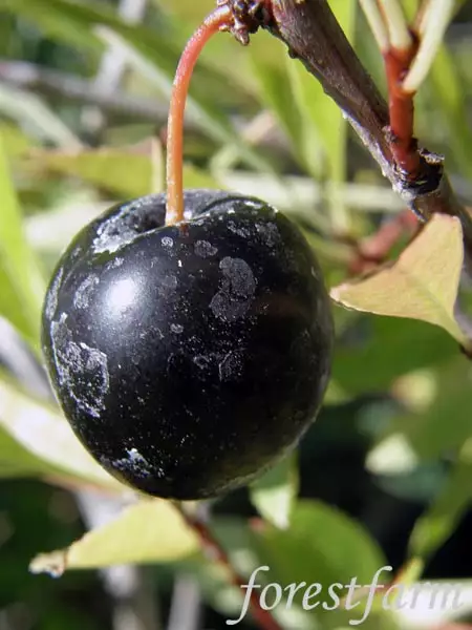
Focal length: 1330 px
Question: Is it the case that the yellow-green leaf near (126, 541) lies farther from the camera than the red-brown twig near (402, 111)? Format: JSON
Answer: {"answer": true}

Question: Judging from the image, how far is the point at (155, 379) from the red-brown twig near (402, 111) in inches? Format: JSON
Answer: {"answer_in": 0.8}

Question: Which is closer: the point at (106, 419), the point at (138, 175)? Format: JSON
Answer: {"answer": "point at (106, 419)"}

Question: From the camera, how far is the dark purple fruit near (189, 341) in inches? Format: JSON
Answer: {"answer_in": 2.8}

